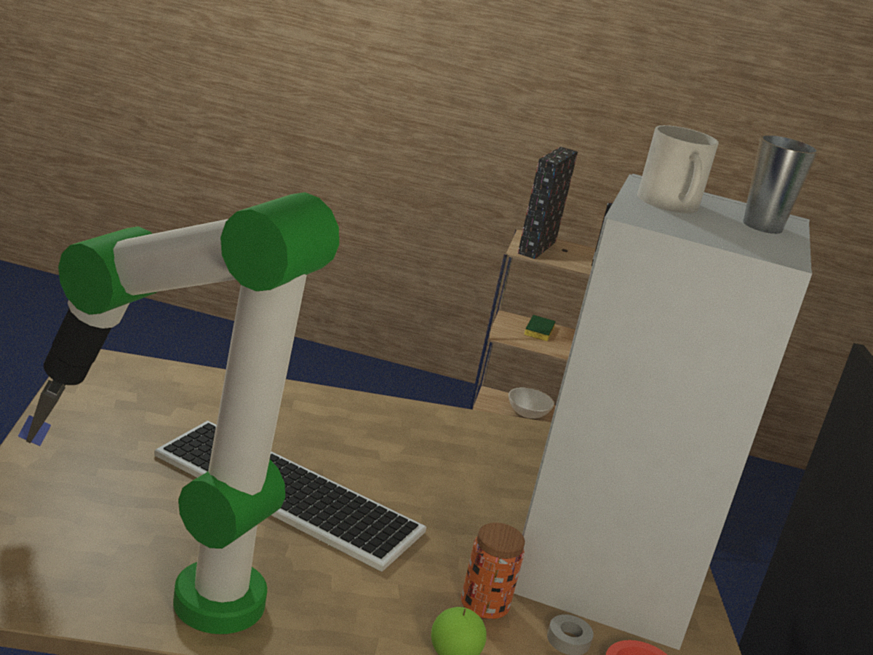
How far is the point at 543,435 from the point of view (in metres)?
2.054

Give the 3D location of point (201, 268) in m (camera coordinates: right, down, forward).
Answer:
(-0.273, -0.069, 1.277)

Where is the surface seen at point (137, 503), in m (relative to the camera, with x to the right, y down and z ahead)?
(-0.447, 0.263, 1.641)

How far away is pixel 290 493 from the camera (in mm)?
1708

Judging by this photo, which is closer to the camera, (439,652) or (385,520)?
(439,652)

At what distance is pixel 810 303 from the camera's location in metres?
3.820

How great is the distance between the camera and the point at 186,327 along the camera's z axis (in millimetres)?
4188

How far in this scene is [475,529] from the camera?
174.0 cm

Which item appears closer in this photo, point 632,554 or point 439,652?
point 439,652

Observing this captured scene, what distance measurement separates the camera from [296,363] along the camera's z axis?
160.81 inches

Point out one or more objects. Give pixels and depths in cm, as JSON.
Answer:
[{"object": "cup", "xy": [777, 182], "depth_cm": 140.9}, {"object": "mug", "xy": [677, 169], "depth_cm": 142.9}]

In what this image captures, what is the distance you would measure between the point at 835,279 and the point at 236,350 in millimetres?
2969

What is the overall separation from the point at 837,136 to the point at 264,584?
9.170ft

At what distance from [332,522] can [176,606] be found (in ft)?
0.978

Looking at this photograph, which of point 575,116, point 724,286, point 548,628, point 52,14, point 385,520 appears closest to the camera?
point 724,286

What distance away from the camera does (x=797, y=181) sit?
1.410 metres

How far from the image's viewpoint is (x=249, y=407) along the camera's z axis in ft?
4.266

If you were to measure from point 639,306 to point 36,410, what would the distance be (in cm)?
81.5
